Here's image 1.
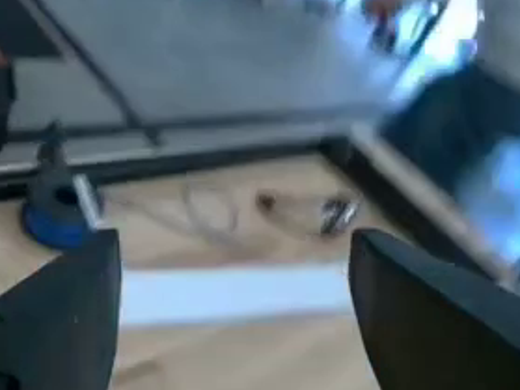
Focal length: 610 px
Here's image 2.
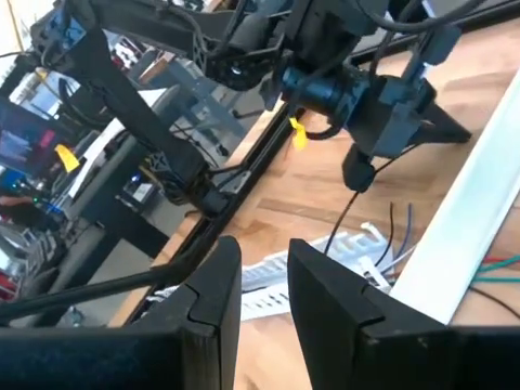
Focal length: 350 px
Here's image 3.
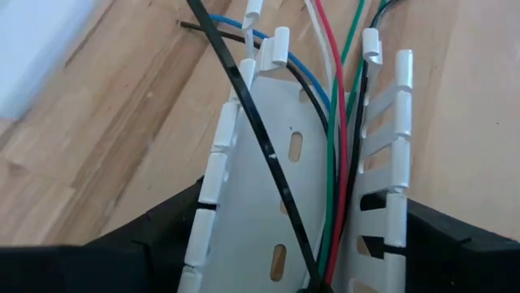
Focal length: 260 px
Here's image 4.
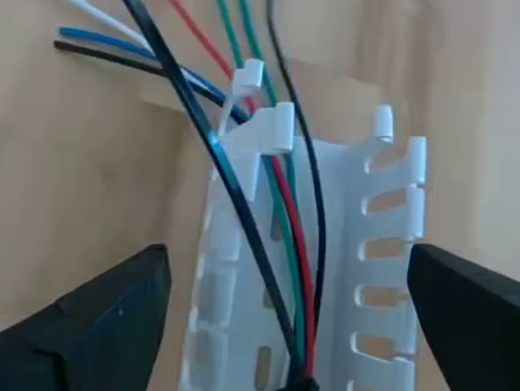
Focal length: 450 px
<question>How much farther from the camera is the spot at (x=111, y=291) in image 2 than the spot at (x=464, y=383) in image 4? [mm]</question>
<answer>466 millimeters</answer>
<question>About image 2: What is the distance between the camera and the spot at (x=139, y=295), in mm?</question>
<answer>~654 millimeters</answer>
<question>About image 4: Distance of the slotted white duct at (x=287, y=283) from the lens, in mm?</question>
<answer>~138 millimeters</answer>
